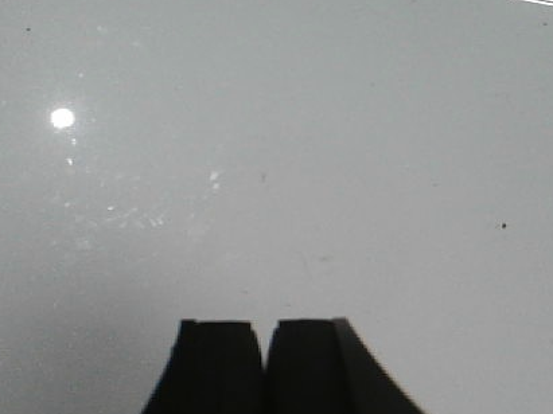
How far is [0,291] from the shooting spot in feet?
1.161

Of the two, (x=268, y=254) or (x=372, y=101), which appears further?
(x=372, y=101)

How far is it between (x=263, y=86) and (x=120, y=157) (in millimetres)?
105

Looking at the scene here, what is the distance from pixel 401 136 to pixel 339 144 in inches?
1.65

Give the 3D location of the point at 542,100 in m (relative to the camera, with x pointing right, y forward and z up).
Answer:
(0.180, 0.457, 0.073)

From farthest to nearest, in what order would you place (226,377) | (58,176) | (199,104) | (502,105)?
1. (502,105)
2. (199,104)
3. (58,176)
4. (226,377)

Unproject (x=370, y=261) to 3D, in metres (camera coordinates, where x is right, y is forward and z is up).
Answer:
(0.055, 0.390, -0.032)

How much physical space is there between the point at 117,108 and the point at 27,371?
0.165 meters

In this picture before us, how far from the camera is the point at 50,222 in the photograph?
373 mm

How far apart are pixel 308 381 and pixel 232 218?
0.293 m

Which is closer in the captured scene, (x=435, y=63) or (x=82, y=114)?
(x=82, y=114)

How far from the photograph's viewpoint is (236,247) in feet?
1.252

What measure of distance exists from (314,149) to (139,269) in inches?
5.19

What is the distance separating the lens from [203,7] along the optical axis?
45.3cm

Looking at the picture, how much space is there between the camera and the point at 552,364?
0.378 metres

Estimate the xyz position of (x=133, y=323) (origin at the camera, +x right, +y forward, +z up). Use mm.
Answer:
(-77, 356, -63)

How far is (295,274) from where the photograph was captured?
0.380 meters

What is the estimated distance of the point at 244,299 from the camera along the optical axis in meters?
0.370

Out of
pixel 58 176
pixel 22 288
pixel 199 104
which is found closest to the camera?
pixel 22 288

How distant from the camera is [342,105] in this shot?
0.434 metres

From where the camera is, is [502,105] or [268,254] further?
[502,105]

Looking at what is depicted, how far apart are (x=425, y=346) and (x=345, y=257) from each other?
6.6cm

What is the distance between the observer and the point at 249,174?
1.323ft
